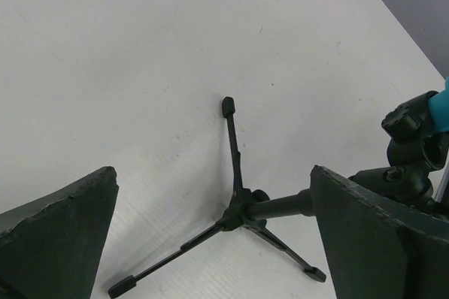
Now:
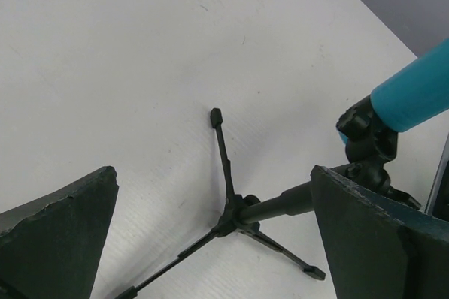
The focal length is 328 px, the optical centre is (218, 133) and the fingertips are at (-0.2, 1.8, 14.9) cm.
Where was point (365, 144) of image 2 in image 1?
[412, 148]
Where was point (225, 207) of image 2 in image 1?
[231, 201]
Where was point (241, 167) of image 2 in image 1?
[250, 161]
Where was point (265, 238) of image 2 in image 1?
[269, 235]
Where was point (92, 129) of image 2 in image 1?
[99, 108]
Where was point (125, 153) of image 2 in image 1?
[132, 136]
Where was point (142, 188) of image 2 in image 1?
[147, 173]
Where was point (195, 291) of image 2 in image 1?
[195, 284]
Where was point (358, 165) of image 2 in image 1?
[399, 170]
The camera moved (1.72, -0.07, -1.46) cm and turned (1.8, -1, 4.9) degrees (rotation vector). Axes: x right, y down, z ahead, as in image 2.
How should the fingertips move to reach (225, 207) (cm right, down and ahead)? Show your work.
In image 1: (231, 201)
Lens distortion: small
Corrected for the turn = (231, 201) rotated by (-1.8, 1, -4.9) degrees = (243, 210)
Shift in x = 243 - 225 = 18 px
Pixels from centre = 243 - 218 = 25 px
Depth = (focal length · move right - pixels from centre · move ahead) / shift = (328 · 1.72 - 25 · (-1.46)) / 18 = (564.16 - (-36.5)) / 18 = 600.66 / 18 = 33.4 cm
Right of the camera = (x - centre x) · depth / focal length = (225 - 218) · 33.4 / 328 = 0.7 cm
Down from the camera = (y - centre y) · depth / focal length = (207 - 133) · 33.4 / 328 = 7.5 cm
From the fingertips = (right, down, depth) - fingertips = (0.7, 7.5, 33.4) - (-0.2, 1.8, 14.9) = (0.9, 5.7, 18.5) cm
Between the fingers? no
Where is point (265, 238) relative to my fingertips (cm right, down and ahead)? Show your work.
In image 1: (269, 235)
Lens distortion: small
Corrected for the turn = (269, 235) rotated by (-1.8, 1, -4.9) degrees = (285, 242)
Shift in x = 285 - 265 = 20 px
Pixels from centre = 285 - 218 = 67 px
Depth = (focal length · move right - pixels from centre · move ahead) / shift = (328 · 1.72 - 67 · (-1.46)) / 20 = (564.16 - (-97.82)) / 20 = 661.98 / 20 = 33.1 cm
Right of the camera = (x - centre x) · depth / focal length = (265 - 218) · 33.1 / 328 = 4.7 cm
Down from the camera = (y - centre y) · depth / focal length = (238 - 133) · 33.1 / 328 = 10.6 cm
From the fingertips = (right, down, depth) - fingertips = (4.7, 10.6, 33.1) - (-0.2, 1.8, 14.9) = (4.9, 8.8, 18.2) cm
Between the fingers? no
